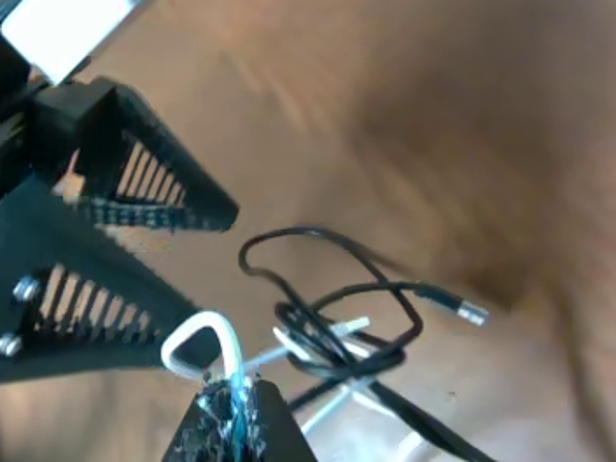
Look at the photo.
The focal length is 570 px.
**Is the camera closer to the spot at pixel <503, 23> than to the spot at pixel <293, 440>?**
no

**Distance between the spot at pixel <200, 177> and the spot at pixel <265, 265> please
(in cm)**
14.5 cm

**Depth check: is the spot at pixel <266, 322> in front of the spot at pixel <200, 177> from the camera's point of view?**
no

**Tell me which of the spot at pixel <265, 265> and the spot at pixel <214, 370> sits nearer to the lens.**
the spot at pixel <214, 370>

